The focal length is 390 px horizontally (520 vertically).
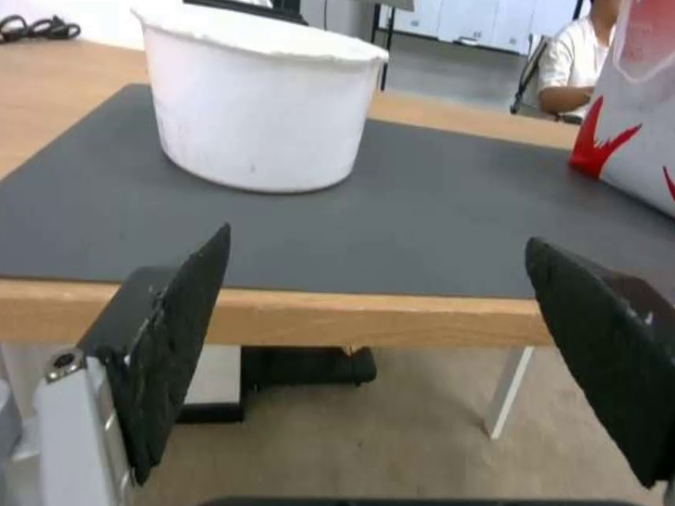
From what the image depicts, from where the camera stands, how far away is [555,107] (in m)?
1.938

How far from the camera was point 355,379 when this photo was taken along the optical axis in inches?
50.43

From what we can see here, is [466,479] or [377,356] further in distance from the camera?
[377,356]

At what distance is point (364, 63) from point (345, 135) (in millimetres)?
52

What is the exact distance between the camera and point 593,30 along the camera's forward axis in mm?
2027

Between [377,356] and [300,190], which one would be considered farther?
[377,356]

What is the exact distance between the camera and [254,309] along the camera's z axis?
0.814 feet

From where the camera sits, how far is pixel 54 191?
0.951ft

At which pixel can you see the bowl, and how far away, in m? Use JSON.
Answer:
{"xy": [260, 114], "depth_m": 0.302}

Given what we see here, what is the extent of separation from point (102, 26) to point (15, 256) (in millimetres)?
661

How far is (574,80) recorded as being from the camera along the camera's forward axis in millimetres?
1991

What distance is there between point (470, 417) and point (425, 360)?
0.760 ft

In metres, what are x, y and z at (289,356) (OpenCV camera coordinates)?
(-0.159, 0.261, 1.296)

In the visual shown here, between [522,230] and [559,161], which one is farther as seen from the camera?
[559,161]

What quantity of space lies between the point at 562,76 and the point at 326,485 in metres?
1.933

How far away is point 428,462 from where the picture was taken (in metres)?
1.135

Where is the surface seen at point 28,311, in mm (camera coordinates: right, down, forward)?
(-180, 26, 225)

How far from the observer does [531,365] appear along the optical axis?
60.49 inches
